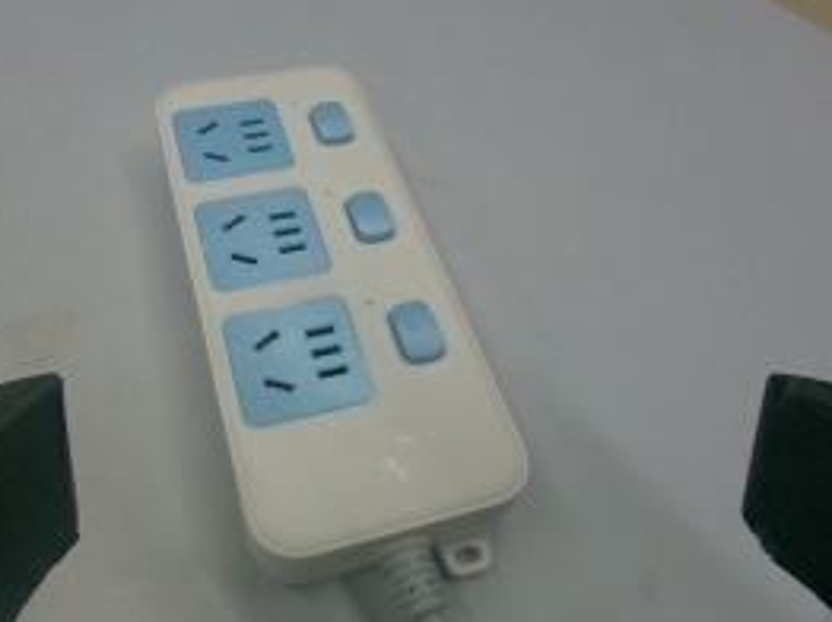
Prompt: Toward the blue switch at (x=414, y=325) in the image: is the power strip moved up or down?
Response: Up

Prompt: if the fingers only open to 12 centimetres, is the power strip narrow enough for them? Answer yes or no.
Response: Yes

